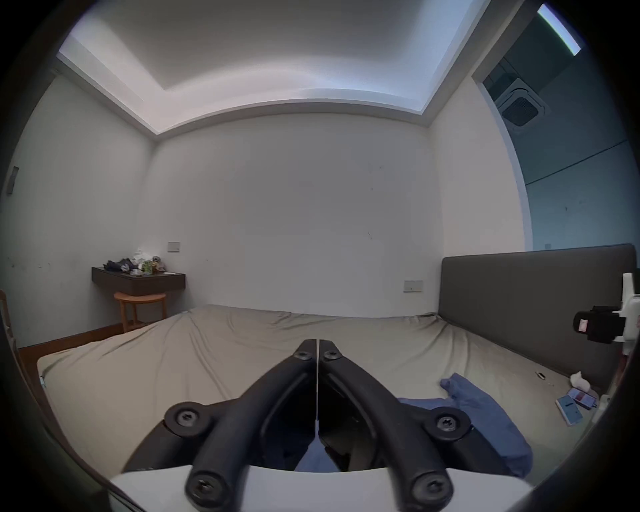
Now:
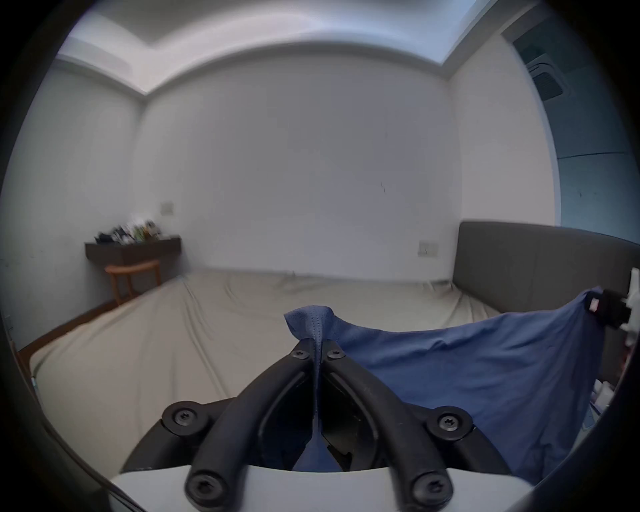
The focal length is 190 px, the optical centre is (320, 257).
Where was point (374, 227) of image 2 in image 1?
[362, 270]
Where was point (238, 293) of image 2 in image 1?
[240, 328]
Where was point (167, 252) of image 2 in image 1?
[173, 288]
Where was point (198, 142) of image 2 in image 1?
[204, 187]
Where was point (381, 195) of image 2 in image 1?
[367, 240]
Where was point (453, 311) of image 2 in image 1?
[435, 339]
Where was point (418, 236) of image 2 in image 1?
[403, 275]
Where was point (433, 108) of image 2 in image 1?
[414, 155]
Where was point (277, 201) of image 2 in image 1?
[275, 247]
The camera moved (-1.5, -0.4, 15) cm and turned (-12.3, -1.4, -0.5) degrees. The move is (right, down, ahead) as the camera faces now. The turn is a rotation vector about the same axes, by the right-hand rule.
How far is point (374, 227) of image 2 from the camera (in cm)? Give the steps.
Match in image 1: (362, 270)
Lens distortion: small
Corrected for the turn = (362, 270) rotated by (12.3, 1.4, 0.5) degrees = (367, 229)
Parallax in x = 367 - 374 = -7 px, too small to triangulate
Depth ≈ 127.6 cm
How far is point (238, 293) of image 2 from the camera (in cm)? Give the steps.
Match in image 1: (240, 328)
Lens distortion: too large to triangulate
Depth ≈ 96.0 cm
